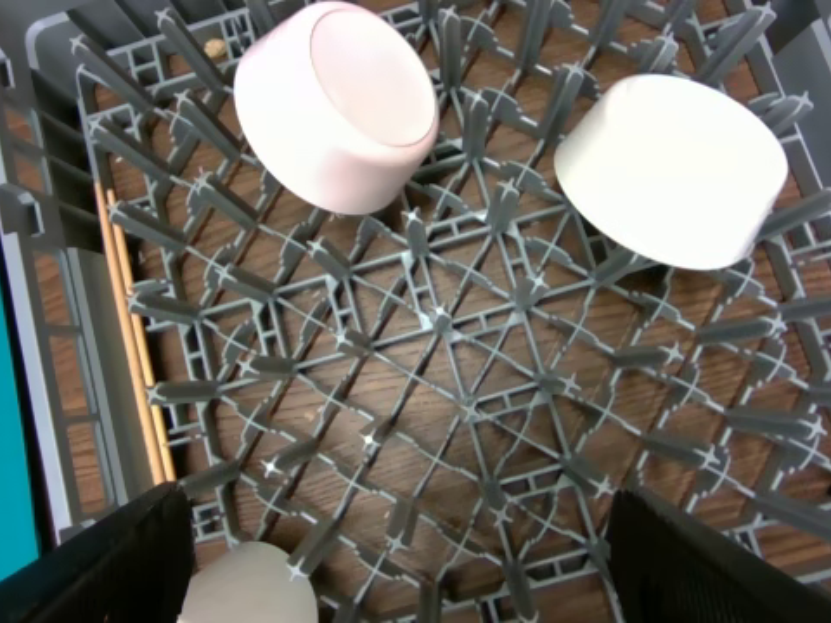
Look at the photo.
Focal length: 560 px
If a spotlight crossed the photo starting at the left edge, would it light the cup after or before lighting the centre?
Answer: before
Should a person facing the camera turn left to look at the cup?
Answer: no
